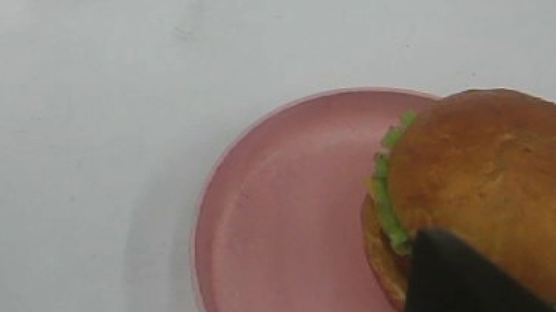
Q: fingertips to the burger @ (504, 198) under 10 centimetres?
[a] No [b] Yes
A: a
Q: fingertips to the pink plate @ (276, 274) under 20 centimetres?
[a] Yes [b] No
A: b
